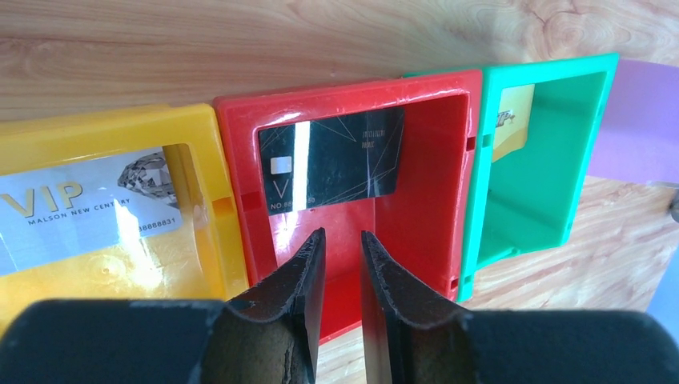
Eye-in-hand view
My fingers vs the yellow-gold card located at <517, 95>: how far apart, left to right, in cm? Should be 11.9 cm to the right.
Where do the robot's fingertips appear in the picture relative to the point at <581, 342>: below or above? In the picture, the robot's fingertips are above the point at <581, 342>.
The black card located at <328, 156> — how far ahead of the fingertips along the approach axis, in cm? I'd say 5.1 cm.
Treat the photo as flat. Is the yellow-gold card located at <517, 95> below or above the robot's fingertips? In the photo, the yellow-gold card located at <517, 95> is above the robot's fingertips.
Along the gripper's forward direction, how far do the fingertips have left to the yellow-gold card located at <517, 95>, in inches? 4.8 in from the fingertips.
